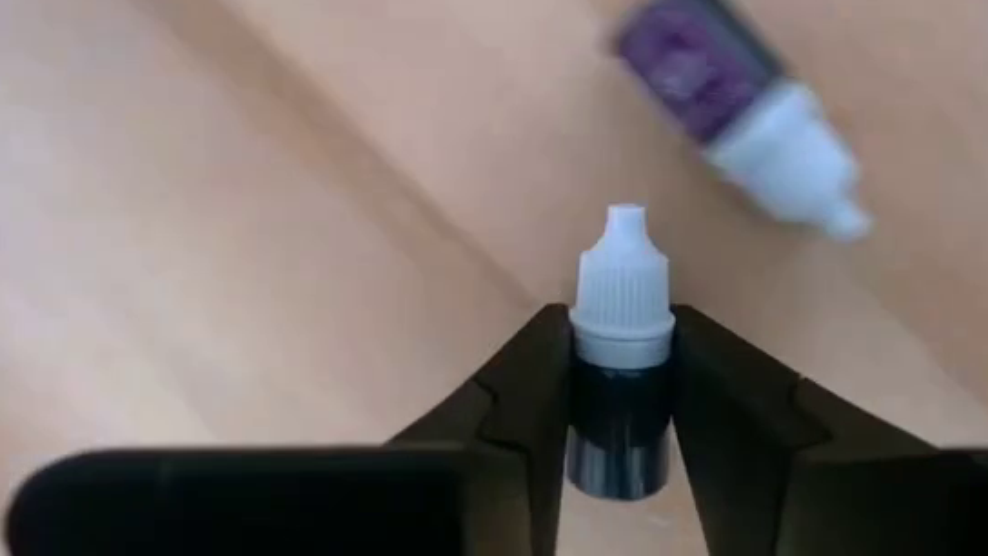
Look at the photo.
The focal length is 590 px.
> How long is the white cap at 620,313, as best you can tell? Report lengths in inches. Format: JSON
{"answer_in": 1.0}
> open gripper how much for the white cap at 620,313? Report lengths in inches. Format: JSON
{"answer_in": 0.6}
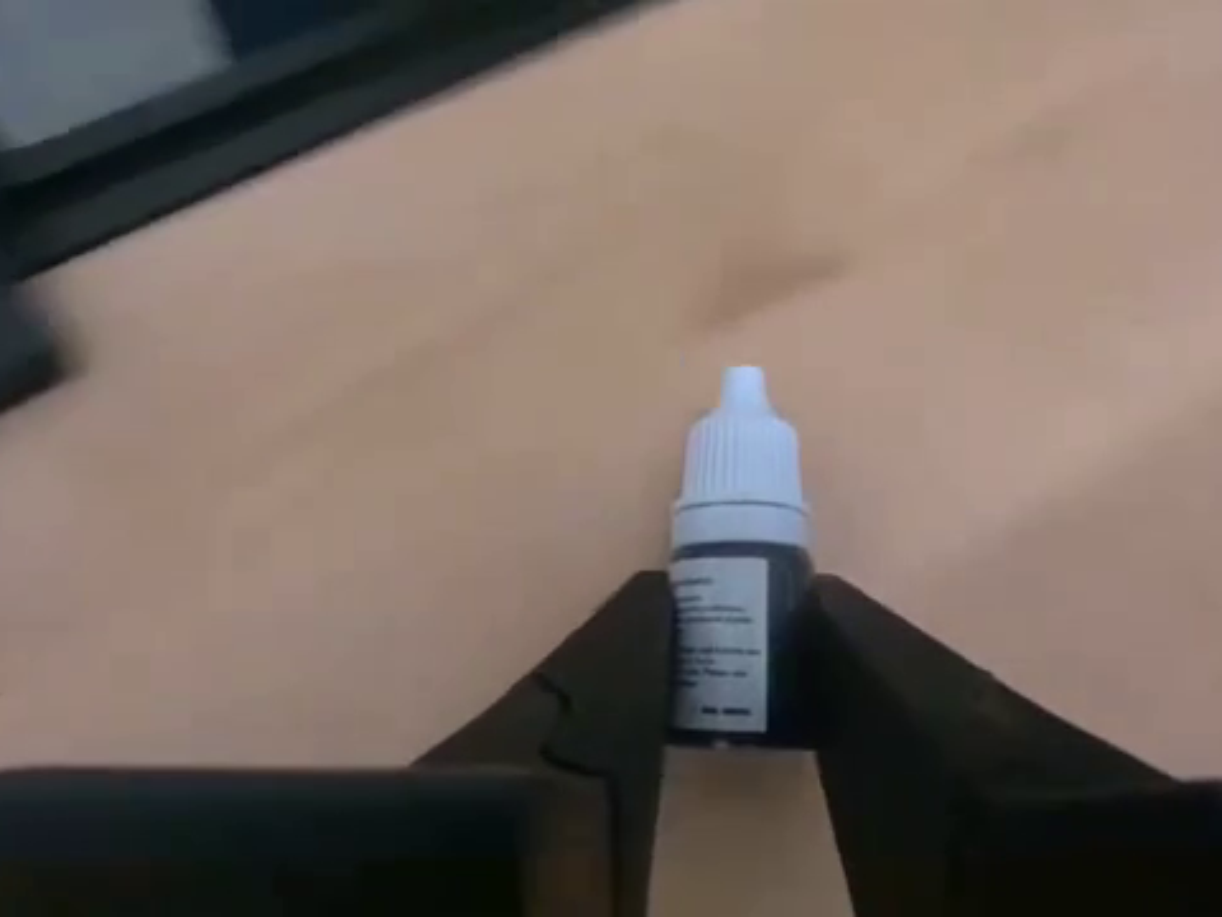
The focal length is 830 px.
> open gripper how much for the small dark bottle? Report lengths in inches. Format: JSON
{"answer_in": 0.6}
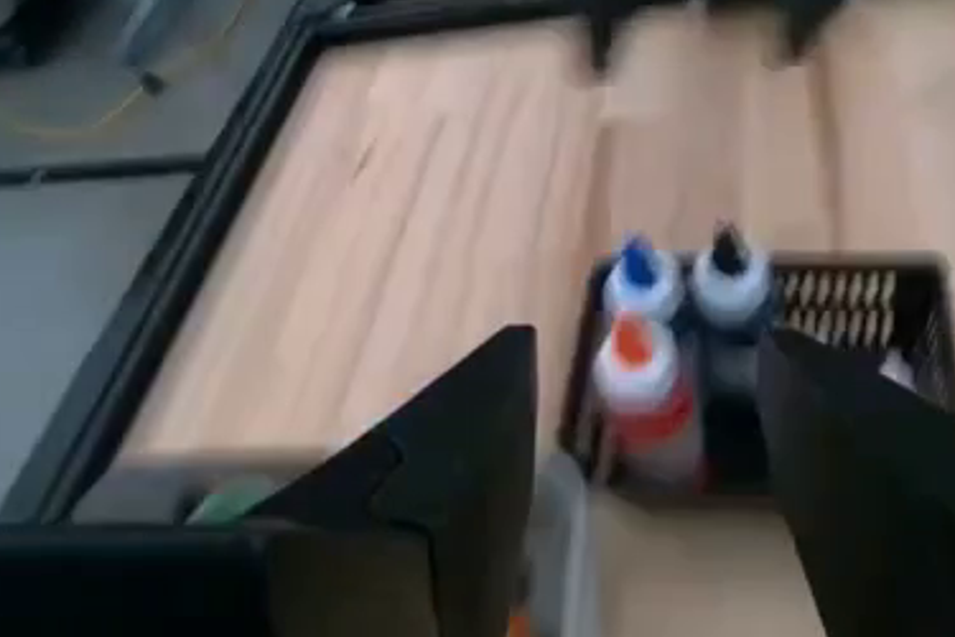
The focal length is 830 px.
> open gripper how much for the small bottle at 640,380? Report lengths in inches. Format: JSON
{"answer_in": 1.4}
